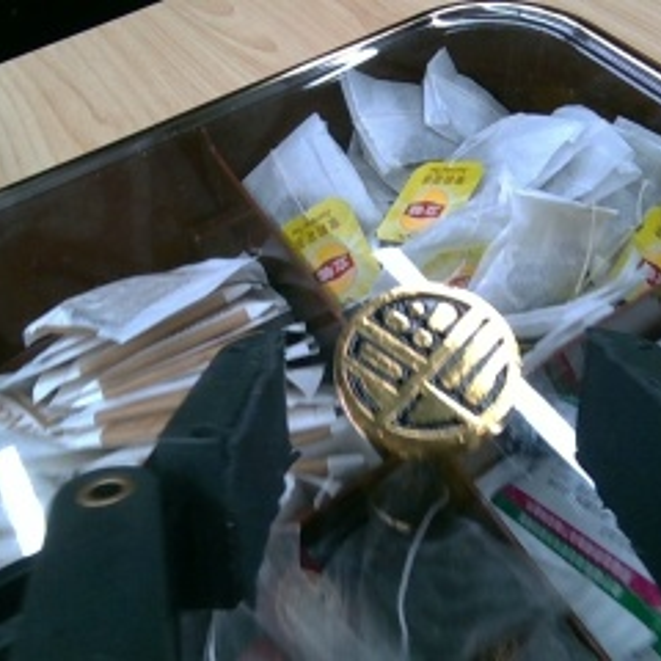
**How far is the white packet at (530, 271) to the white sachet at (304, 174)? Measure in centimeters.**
7.9

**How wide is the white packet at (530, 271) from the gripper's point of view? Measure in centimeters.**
2.4

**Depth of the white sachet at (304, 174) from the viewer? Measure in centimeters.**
19.1

